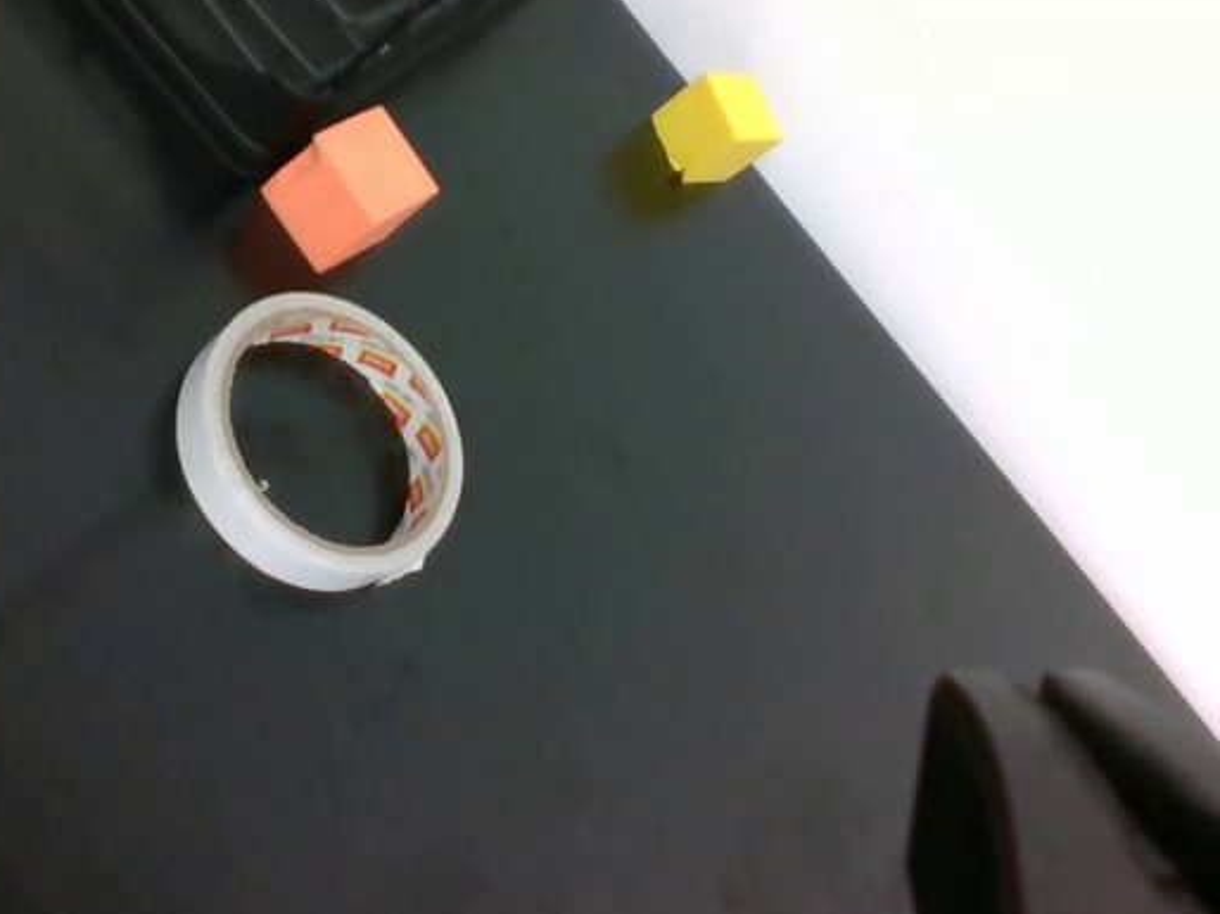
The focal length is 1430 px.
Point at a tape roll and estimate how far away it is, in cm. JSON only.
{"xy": [335, 326], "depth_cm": 48.8}
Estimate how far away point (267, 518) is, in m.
0.43
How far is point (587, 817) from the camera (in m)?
0.48
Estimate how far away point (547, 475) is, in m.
0.54
